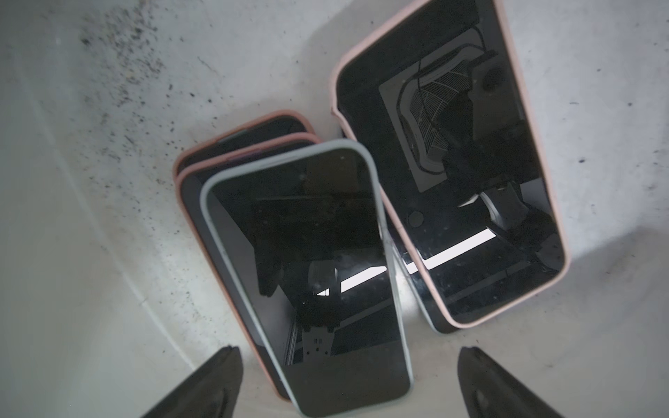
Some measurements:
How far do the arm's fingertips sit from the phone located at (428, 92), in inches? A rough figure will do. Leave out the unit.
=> 4
